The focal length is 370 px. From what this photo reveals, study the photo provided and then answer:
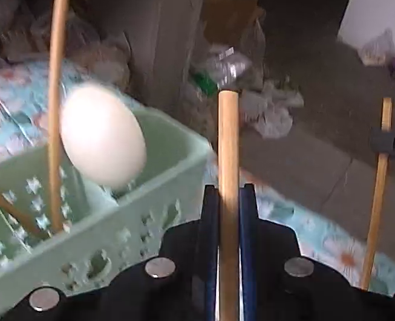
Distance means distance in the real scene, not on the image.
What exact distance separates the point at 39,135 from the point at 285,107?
4.458 ft

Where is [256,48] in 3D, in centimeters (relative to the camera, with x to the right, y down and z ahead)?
(25.3, -48.4, 155.0)

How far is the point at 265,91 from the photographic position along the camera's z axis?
1.631m

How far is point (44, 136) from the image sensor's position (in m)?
0.379

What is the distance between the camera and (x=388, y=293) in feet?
1.057

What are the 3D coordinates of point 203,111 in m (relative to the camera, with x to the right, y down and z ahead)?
(0.018, -0.135, 1.023)

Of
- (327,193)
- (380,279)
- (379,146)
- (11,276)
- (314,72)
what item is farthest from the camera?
(314,72)

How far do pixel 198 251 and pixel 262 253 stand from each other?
0.016 meters

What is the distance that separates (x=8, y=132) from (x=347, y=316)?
38.7 cm

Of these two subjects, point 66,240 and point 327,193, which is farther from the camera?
point 327,193

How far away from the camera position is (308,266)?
0.271 ft

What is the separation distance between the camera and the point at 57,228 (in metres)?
0.219

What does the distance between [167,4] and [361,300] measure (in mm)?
700

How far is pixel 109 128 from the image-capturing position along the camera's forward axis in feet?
0.604

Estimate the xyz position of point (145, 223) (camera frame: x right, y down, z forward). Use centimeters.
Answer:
(-3.1, 3.7, 21.5)

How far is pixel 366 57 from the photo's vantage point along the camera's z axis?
7.651 feet

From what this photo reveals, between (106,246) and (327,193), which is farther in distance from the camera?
(327,193)

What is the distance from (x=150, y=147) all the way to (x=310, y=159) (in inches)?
45.65

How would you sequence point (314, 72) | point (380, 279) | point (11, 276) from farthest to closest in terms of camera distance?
point (314, 72), point (380, 279), point (11, 276)

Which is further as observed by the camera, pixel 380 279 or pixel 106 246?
pixel 380 279

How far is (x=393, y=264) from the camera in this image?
1.170 feet

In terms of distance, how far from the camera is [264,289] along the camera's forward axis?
81 mm

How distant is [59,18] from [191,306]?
17.7cm
